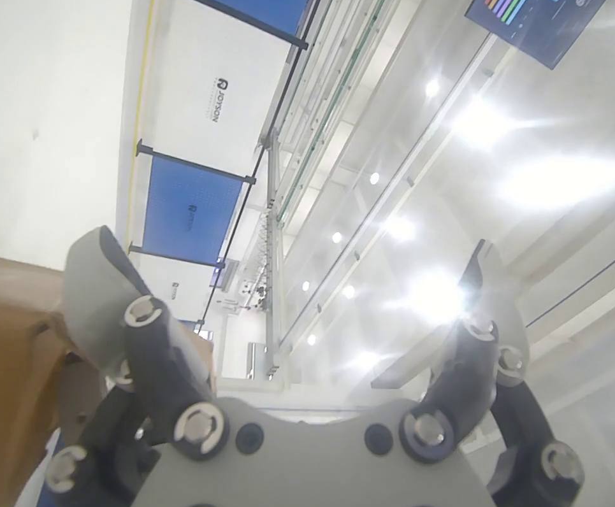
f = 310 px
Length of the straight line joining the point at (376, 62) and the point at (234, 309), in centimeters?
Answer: Approx. 580.3 cm
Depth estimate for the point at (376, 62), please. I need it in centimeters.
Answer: Approx. 469.1 cm
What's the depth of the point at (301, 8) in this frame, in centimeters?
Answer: Approx. 233.4 cm
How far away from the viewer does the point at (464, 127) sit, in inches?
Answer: Approx. 157.1 in
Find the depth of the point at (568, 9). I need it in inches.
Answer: Approx. 96.0 in
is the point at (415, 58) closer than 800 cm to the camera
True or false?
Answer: True
